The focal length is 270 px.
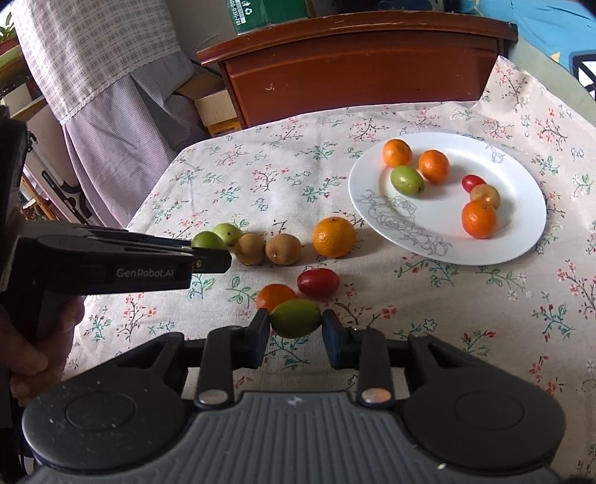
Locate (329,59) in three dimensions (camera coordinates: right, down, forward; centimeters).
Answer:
(5.2, -27.8, 33.1)

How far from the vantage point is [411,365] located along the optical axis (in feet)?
0.252

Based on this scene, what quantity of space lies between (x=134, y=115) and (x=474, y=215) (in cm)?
62.5

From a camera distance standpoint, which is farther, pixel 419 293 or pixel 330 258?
pixel 330 258

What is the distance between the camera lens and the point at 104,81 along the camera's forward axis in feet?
1.334

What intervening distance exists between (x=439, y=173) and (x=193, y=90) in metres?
0.598

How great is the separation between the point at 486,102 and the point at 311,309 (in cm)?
42.6

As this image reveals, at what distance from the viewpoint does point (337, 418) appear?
0.050 metres

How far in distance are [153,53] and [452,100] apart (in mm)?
614

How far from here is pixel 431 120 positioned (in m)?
0.340

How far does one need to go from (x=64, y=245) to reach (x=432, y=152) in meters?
0.292

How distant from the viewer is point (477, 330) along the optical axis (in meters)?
0.150

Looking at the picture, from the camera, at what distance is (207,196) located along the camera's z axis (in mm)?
340

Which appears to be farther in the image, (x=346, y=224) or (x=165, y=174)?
(x=165, y=174)

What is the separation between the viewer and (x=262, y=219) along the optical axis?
27.9cm

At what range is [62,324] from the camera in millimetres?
115

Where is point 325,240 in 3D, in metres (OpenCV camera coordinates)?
(0.024, -0.007, 0.213)

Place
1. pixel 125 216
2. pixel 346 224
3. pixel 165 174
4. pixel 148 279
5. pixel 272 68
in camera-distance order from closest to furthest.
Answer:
pixel 148 279, pixel 346 224, pixel 272 68, pixel 165 174, pixel 125 216

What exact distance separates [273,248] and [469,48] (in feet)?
1.327

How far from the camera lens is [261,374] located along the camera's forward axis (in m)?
0.170

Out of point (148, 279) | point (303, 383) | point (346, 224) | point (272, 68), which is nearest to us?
point (148, 279)

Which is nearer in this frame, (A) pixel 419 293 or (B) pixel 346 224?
(A) pixel 419 293

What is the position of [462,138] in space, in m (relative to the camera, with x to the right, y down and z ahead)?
(0.206, -0.136, 0.273)
